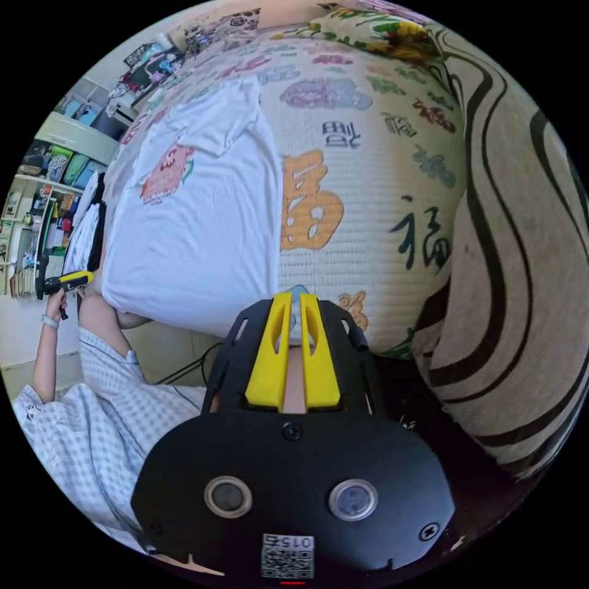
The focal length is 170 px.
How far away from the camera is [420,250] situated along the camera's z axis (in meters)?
0.231

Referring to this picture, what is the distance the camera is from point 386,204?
23.7 cm

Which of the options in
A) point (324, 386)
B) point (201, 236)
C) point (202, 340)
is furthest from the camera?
point (202, 340)

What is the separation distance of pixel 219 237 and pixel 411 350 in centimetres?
41.4

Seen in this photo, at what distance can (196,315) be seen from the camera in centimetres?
32.4

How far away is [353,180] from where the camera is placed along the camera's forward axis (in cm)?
24.5

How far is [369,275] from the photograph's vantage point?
25.1 centimetres

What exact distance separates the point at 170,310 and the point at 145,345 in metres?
1.246

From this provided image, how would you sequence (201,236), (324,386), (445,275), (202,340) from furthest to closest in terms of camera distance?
(202,340)
(201,236)
(445,275)
(324,386)

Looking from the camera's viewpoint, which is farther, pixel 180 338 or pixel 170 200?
pixel 180 338

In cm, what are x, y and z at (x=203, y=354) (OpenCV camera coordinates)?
(-62.9, 37.8, 106.3)

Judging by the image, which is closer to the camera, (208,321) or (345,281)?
(345,281)

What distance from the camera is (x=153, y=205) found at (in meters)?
0.320

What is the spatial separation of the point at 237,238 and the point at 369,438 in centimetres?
31.8

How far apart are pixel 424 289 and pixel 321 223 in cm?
20.3

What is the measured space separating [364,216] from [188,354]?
52.11 inches

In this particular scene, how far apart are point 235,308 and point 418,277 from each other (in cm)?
32.0

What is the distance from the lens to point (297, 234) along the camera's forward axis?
269 mm

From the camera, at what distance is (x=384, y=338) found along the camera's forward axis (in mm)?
263

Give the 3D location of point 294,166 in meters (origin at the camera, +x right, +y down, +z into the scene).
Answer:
(0.001, -0.245, 0.262)

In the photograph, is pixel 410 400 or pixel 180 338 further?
pixel 180 338

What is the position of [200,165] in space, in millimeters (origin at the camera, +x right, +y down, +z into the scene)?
(-224, -322, 304)

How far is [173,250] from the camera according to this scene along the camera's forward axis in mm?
317
